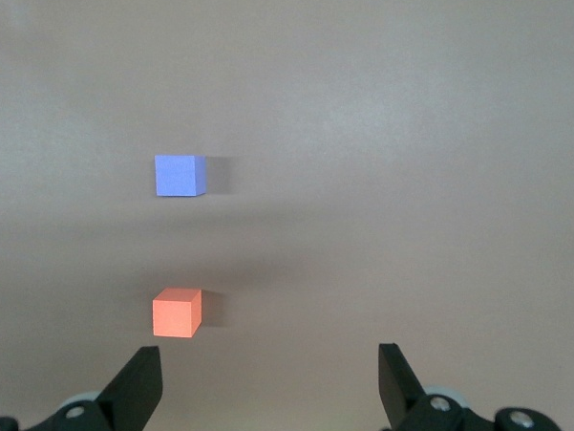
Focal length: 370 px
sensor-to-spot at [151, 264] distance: 64.2 cm
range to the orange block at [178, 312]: 58.7 cm
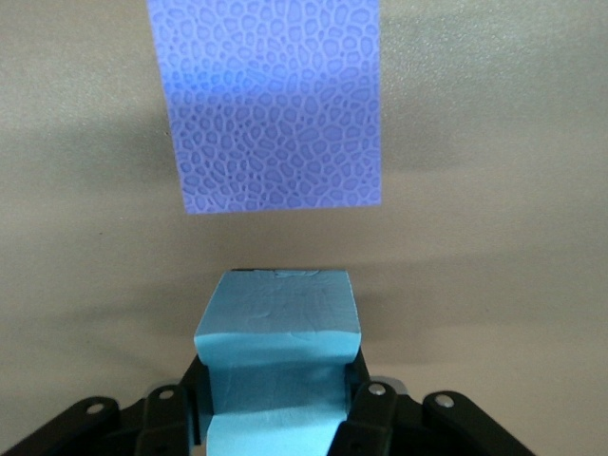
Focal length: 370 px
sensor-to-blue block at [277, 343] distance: 13.6 cm
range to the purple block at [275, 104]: 9.6 cm
